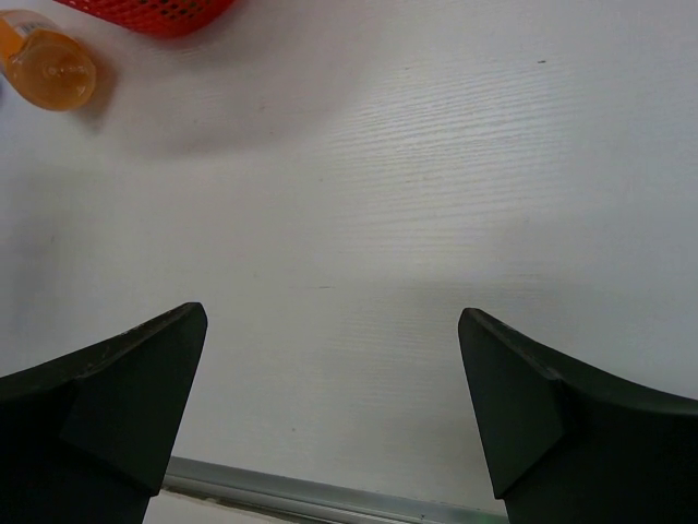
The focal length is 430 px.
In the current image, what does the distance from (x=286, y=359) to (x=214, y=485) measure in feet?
0.477

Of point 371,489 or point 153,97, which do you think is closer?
point 371,489

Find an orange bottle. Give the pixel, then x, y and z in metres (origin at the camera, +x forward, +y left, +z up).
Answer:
(49,68), at (0.358, 0.254, 0.170)

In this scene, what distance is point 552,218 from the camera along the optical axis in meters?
0.269

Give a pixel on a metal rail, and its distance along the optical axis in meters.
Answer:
(328,503), 0.342 meters

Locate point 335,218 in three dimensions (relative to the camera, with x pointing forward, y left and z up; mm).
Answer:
(322, 11, 37)

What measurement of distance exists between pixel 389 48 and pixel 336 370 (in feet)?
0.783

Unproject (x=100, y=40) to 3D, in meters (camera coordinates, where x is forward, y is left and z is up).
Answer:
(0.394, 0.232, 0.212)

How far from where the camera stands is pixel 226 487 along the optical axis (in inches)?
14.80

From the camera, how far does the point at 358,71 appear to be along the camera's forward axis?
309 millimetres

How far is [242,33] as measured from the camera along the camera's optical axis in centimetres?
34.1

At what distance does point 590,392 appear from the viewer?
75 millimetres

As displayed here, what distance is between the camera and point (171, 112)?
37.0 centimetres

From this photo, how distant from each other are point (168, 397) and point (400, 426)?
0.228 m

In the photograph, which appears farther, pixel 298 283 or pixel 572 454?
pixel 298 283

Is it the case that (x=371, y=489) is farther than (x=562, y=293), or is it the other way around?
(x=371, y=489)

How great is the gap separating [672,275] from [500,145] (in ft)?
0.419

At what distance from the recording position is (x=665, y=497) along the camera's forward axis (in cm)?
5.7

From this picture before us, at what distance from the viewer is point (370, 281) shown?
0.315 metres
